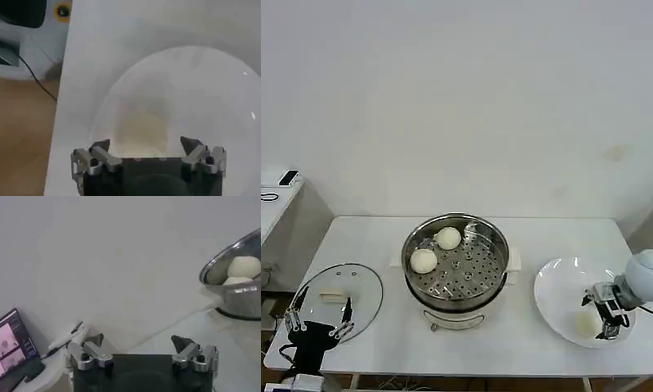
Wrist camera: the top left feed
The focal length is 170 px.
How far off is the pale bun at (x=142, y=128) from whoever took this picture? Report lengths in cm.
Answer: It's 26.7 centimetres away.
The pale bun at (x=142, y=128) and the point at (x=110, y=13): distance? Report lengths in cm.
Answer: About 18.5 centimetres apart.
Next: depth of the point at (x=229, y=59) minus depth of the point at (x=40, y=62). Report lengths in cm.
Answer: Close to -51.1 centimetres.
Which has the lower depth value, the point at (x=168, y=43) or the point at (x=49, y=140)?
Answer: The point at (x=168, y=43), by the look of it.
